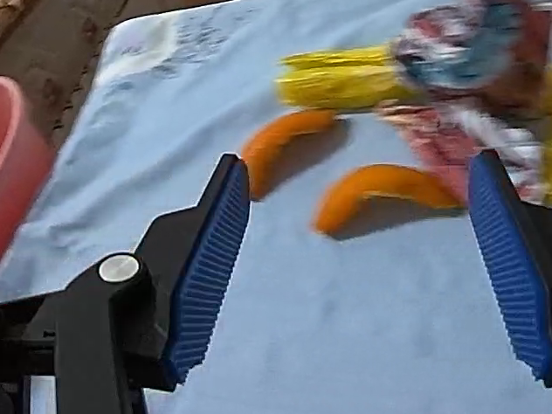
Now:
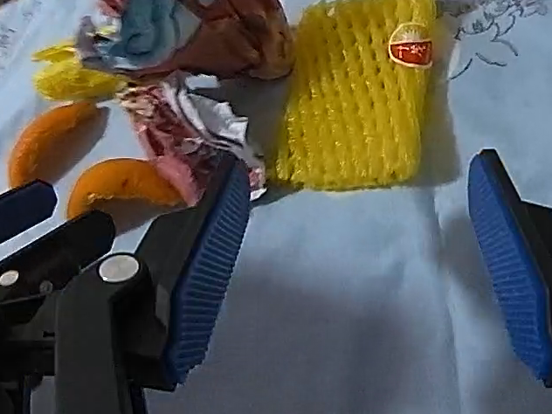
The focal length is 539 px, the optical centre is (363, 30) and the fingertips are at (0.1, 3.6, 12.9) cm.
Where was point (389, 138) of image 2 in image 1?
out of view
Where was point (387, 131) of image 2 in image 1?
out of view
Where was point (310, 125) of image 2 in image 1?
out of view
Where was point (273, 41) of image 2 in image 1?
[543, 88]
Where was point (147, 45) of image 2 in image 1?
[478, 71]
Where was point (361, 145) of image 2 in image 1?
out of view
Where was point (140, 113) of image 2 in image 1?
[418, 128]
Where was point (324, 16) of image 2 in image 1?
out of view
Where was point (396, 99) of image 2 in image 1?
out of view
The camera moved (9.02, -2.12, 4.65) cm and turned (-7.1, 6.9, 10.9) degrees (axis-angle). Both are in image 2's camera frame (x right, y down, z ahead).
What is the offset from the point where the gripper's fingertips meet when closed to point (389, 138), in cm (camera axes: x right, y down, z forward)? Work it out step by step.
Same point in image 1: out of view, so can't triangulate
Estimated depth ≈ 16.8 cm
Right of the camera = (x - centre x) · depth / focal length = (389 - 363) · 16.8 / 539 = 0.8 cm
Down from the camera = (y - centre y) · depth / focal length = (138 - 30) · 16.8 / 539 = 3.4 cm
Offset = (right, down, depth) - fingertips = (0.8, 3.4, 16.8) - (0.1, 3.6, 12.9) = (0.7, -0.2, 3.9) cm
Between the fingers? no
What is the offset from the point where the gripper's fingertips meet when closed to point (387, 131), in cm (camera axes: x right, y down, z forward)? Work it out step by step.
Same point in image 1: out of view, so can't triangulate
Estimated depth ≈ 16.9 cm
Right of the camera = (x - centre x) · depth / focal length = (387 - 363) · 16.9 / 539 = 0.8 cm
Down from the camera = (y - centre y) · depth / focal length = (131 - 30) · 16.9 / 539 = 3.2 cm
Offset = (right, down, depth) - fingertips = (0.8, 3.2, 16.9) - (0.1, 3.6, 12.9) = (0.7, -0.4, 4.0) cm
Between the fingers? no
